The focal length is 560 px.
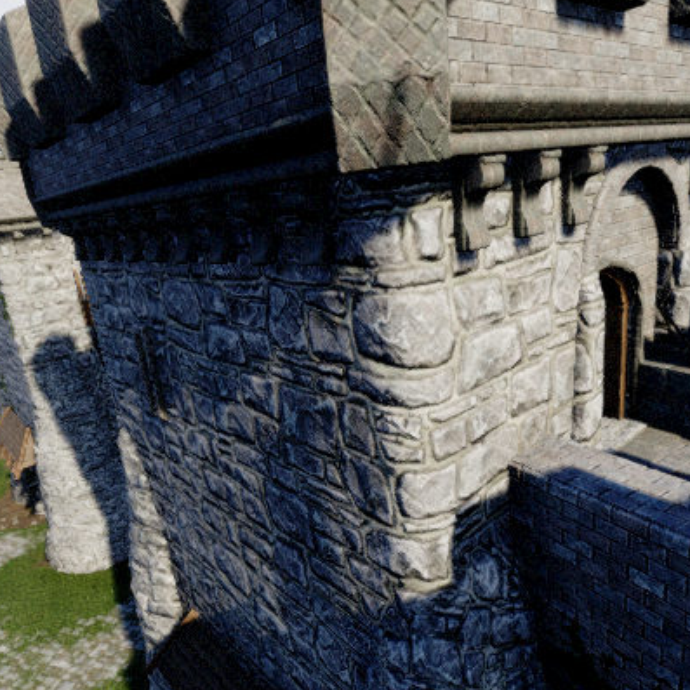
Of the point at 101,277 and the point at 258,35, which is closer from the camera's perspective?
the point at 258,35

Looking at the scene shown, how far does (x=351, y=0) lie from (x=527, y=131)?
223cm

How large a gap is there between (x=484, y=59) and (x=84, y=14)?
5.25 m

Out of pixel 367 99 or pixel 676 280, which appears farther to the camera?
pixel 676 280

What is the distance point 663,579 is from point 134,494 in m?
11.1

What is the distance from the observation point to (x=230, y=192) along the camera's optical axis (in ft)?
20.4

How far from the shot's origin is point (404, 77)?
4182 mm

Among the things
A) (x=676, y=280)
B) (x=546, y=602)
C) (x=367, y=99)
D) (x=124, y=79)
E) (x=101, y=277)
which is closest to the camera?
(x=367, y=99)

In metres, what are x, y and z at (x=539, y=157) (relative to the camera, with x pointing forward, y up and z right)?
(5.71, 1.87, 1.94)

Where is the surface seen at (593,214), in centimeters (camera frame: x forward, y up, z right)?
(718, 162, 311)

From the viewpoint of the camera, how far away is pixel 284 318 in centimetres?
664

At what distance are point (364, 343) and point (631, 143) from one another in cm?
423

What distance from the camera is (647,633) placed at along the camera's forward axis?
5.53m

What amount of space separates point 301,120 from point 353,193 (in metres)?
0.84

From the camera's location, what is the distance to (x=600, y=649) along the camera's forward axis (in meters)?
6.09

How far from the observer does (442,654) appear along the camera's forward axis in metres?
6.07

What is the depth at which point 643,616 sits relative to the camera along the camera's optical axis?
5519mm

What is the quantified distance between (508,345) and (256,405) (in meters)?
3.47

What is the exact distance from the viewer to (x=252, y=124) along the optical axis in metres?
5.33

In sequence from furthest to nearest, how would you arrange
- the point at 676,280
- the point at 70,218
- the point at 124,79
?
1. the point at 70,218
2. the point at 676,280
3. the point at 124,79

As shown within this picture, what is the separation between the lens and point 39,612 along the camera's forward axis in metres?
20.4

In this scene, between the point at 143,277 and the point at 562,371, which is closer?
the point at 562,371

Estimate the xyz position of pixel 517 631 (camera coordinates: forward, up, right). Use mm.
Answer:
(6469, -3354, 1995)
